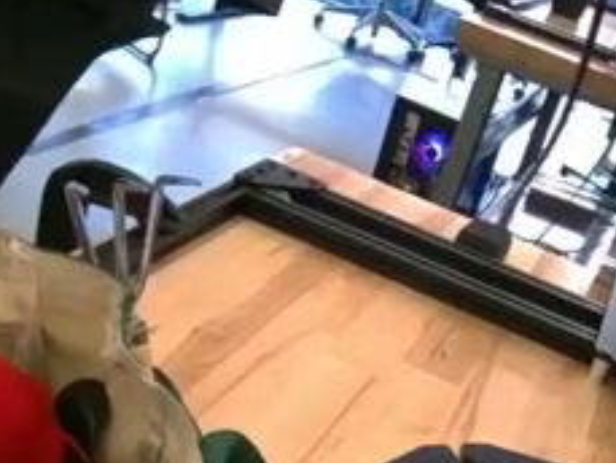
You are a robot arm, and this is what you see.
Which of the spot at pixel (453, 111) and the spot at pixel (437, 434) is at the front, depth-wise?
The spot at pixel (437, 434)
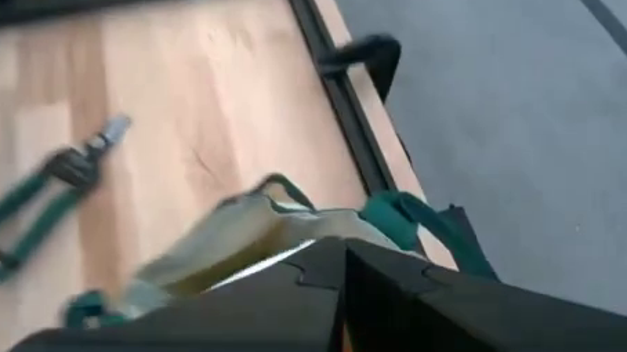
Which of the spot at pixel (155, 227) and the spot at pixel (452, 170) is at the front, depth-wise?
The spot at pixel (155, 227)
